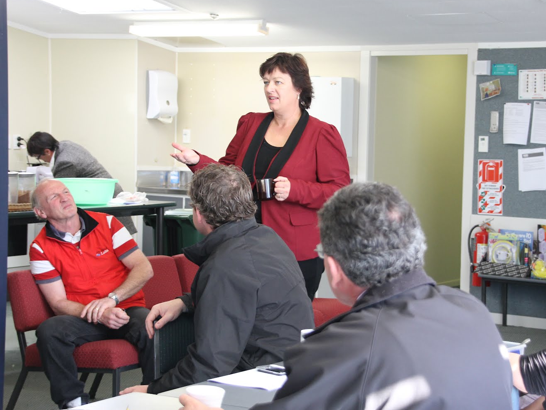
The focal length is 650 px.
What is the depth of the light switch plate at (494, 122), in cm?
551.2
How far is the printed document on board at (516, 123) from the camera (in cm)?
544.9
